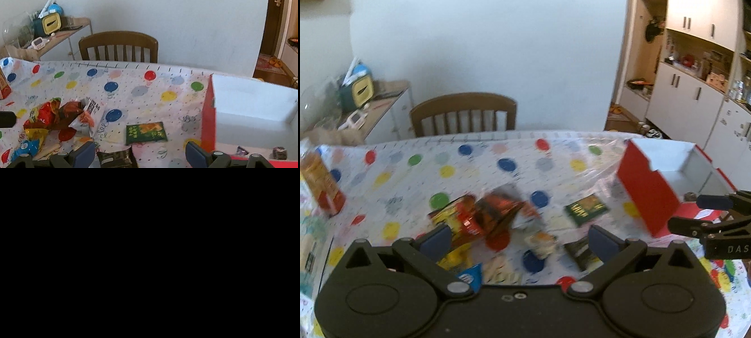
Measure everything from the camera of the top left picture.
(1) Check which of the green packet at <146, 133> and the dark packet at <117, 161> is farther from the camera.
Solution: The green packet
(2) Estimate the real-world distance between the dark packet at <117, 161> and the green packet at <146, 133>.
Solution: 9.3 centimeters
